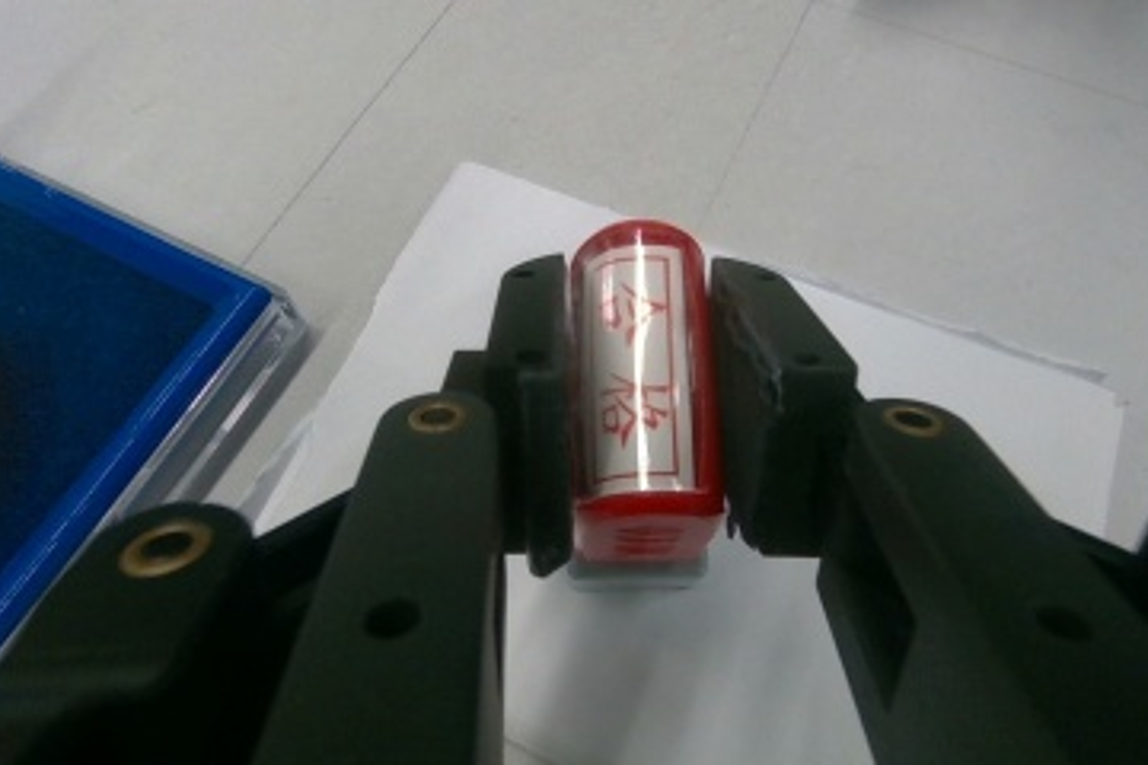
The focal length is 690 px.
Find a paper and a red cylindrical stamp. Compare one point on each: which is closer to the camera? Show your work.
Paper: at (687, 677), depth ≈ 12.4 cm
Red cylindrical stamp: at (648, 451), depth ≈ 9.8 cm
Comparison: 9.8 < 12.4
Answer: red cylindrical stamp
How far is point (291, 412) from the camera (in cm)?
14.5
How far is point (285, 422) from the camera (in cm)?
14.4
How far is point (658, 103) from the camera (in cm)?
18.0
